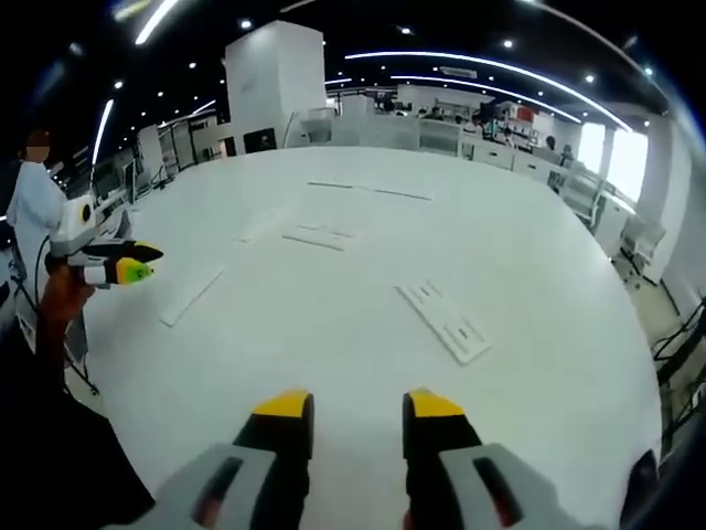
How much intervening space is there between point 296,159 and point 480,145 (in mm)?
1892

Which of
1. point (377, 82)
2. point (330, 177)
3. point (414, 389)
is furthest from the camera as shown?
point (377, 82)

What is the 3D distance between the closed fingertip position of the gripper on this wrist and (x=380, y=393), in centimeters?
3.5

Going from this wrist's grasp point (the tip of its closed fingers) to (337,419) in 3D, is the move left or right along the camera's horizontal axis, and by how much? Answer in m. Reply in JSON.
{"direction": "left", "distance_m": 0.024}

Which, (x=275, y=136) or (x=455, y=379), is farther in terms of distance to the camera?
(x=275, y=136)

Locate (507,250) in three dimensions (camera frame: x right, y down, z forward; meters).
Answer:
(0.225, -0.046, 0.288)

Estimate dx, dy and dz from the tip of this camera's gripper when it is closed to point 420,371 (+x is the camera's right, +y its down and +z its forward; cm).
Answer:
(3.9, 1.3, 3.6)

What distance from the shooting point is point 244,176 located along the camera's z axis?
69.1 centimetres

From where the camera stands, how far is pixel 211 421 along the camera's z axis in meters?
0.128

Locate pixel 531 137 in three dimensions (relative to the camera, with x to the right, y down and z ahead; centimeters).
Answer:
(402.5, -329.6, 339.9)

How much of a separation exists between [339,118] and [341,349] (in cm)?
131.0

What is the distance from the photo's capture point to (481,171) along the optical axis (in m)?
0.684

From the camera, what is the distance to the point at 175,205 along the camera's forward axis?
0.550m

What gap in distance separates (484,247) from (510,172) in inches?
30.62

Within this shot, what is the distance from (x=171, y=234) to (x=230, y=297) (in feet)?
1.059

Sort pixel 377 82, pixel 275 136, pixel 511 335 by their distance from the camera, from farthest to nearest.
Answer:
1. pixel 377 82
2. pixel 275 136
3. pixel 511 335

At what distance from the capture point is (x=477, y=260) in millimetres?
269

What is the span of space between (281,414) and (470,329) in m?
0.173

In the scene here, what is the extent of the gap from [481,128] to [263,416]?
6.356m

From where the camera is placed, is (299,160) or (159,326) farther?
(299,160)

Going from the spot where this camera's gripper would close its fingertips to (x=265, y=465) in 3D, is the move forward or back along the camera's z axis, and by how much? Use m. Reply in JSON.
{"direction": "back", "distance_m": 0.076}

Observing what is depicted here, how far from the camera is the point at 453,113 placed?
188.09 inches

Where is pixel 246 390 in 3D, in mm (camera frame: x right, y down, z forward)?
(-84, 84, 153)

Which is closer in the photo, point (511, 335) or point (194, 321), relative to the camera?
point (511, 335)

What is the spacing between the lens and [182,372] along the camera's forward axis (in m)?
0.157

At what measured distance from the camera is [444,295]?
225mm

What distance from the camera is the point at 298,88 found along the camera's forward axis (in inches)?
86.93
